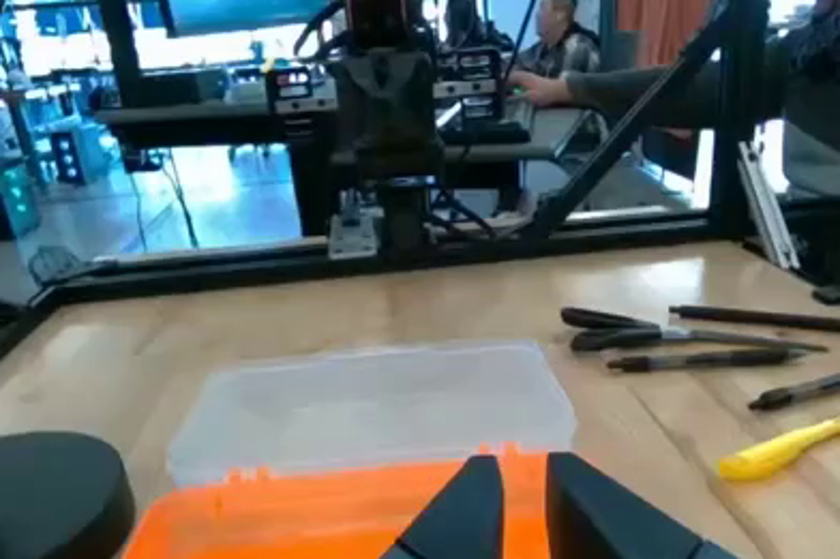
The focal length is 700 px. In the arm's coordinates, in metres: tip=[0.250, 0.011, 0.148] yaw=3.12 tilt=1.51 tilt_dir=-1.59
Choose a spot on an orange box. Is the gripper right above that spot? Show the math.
Orange box: pixel (526, 523)
Going straight down, the gripper lands: below the image
Gap right in the image ~ 0.017 m
Gap up in the image ~ 0.193 m
Image right, in the arm's axes = (cos(yaw), sin(yaw)) = (cos(3.12), sin(3.12)) = (-1.000, 0.022)
Image up, in the arm's axes = (-sin(yaw), cos(yaw)) = (-0.022, -1.000)
Move = gap right * image right + gap up * image up = 0.017 * (-1.000, 0.022) + 0.193 * (-0.022, -1.000) = (-0.021, -0.193) m
Target = tip + move = (0.250, 0.011) + (-0.021, -0.193) = (0.229, -0.182) m
Distance to move = sqrt((-0.021)**2 + (-0.193)**2) = 0.194 m
Lined up (within 0.02 m)? 0.194 >= 0.02, so no
